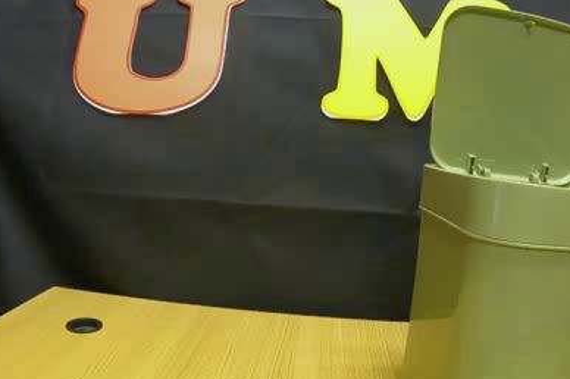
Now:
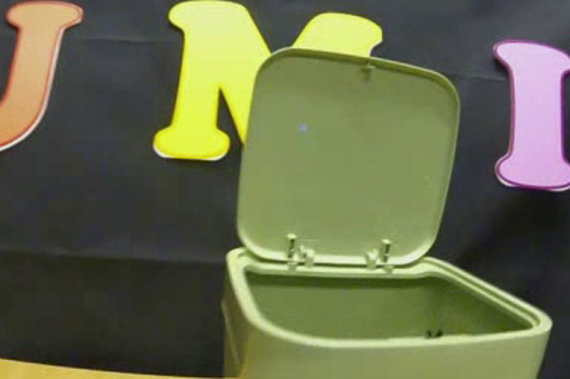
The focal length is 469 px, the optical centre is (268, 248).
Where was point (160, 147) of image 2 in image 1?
[327, 109]
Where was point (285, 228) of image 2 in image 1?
[465, 151]
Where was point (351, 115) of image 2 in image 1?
[513, 62]
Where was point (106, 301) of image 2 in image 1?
[280, 248]
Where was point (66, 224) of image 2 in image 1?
[245, 177]
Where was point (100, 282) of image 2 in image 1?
[275, 230]
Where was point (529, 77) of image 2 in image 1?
out of view
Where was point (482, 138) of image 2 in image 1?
out of view
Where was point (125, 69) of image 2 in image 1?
[291, 42]
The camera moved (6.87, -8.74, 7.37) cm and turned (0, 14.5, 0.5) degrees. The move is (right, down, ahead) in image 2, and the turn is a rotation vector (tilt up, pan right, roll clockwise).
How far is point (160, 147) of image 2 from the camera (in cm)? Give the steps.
Same point in image 1: (327, 109)
Lens distortion: too large to triangulate
Estimated depth ≈ 66.0 cm
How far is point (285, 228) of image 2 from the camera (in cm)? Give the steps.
Same point in image 1: (465, 151)
Lens distortion: too large to triangulate
Estimated depth ≈ 37.6 cm
